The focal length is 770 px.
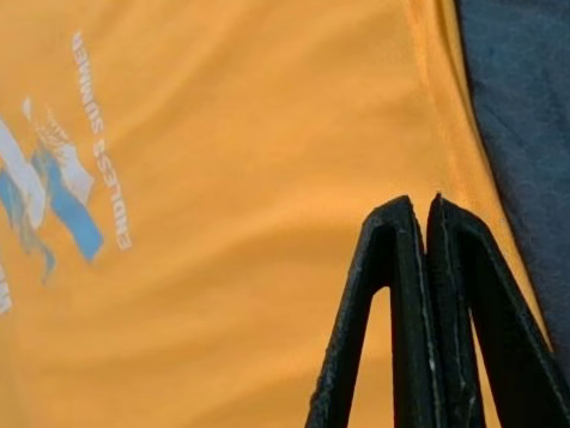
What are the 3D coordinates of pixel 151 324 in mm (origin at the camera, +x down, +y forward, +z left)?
(62, 438, 73)

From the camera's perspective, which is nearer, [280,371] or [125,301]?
[280,371]

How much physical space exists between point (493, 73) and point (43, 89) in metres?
0.32

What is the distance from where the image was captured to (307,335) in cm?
35.2

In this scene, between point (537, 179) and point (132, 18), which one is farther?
point (132, 18)

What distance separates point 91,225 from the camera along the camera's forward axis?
1.557 feet

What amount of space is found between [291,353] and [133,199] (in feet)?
0.46

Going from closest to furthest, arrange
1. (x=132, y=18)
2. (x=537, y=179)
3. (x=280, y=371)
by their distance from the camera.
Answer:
(x=537, y=179) → (x=280, y=371) → (x=132, y=18)

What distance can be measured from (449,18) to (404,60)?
2.8 centimetres

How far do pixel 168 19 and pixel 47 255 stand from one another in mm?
184

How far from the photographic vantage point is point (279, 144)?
1.179 ft

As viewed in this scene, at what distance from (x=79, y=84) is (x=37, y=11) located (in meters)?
0.07

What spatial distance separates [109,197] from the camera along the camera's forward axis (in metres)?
0.46

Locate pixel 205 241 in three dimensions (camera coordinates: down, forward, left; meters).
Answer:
(0.014, 0.400, 0.039)

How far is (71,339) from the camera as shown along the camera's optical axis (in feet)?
1.64

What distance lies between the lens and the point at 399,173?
1.008 ft

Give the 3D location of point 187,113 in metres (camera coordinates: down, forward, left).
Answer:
(-0.051, 0.406, 0.048)

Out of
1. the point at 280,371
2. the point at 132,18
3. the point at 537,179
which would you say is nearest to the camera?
the point at 537,179

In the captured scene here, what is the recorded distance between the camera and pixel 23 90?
0.52 meters

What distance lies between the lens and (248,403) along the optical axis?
38.6 cm

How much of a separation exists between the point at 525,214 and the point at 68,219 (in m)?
0.31

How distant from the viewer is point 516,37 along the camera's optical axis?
0.27 metres
